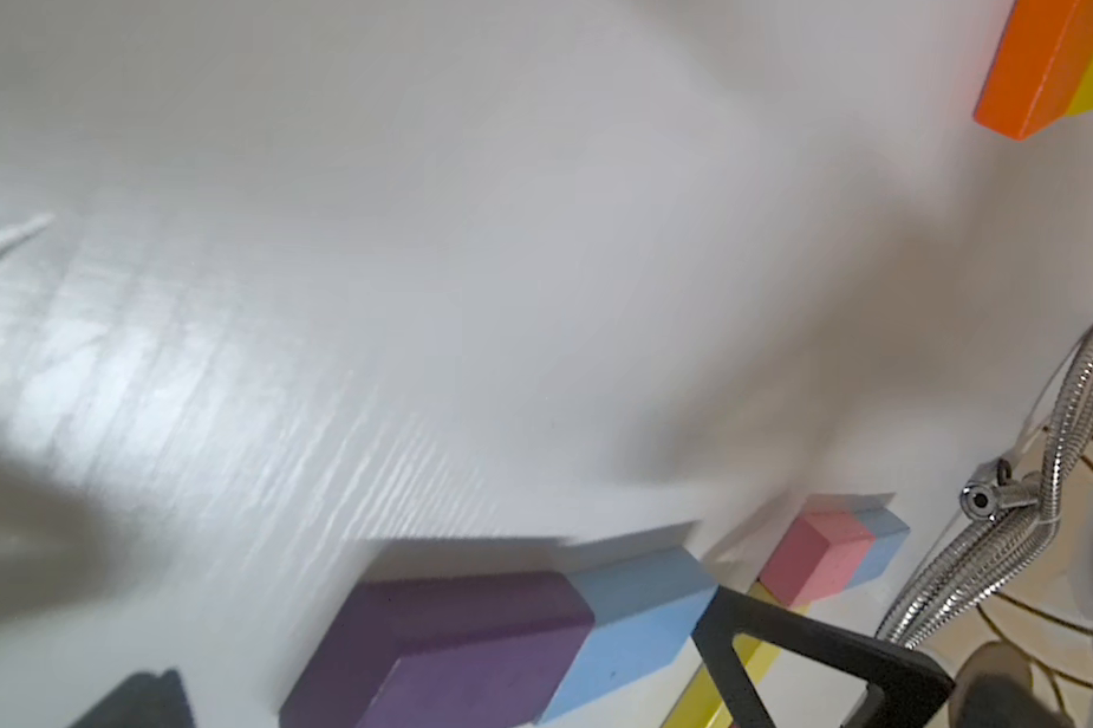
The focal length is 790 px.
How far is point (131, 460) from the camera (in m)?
0.094
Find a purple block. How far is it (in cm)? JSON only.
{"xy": [434, 680], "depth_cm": 13.6}
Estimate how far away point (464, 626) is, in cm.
13.9
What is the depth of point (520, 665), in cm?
15.5
